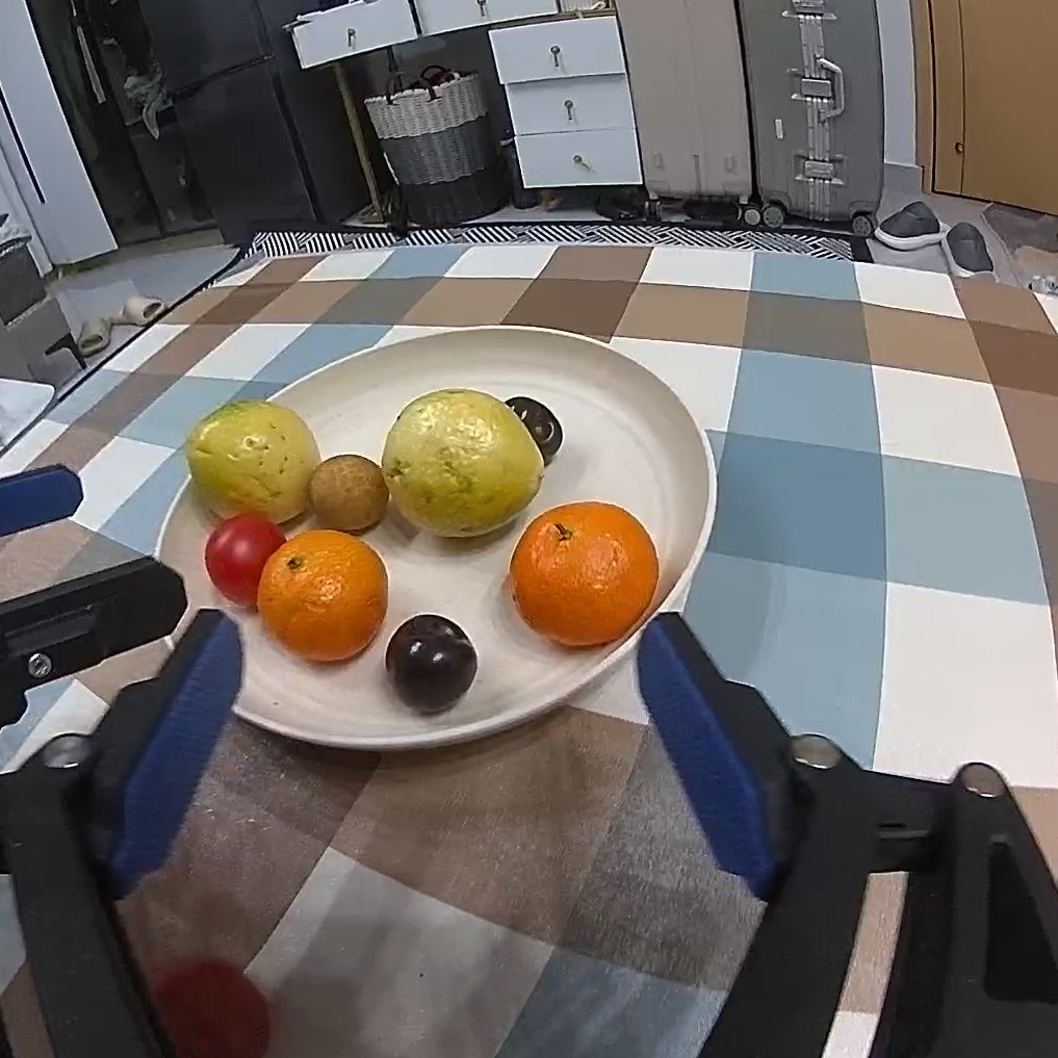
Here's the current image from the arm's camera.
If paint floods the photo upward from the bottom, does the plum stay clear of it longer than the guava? no
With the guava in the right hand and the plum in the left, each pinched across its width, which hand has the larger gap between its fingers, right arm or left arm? right arm
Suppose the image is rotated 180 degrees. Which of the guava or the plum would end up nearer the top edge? the plum
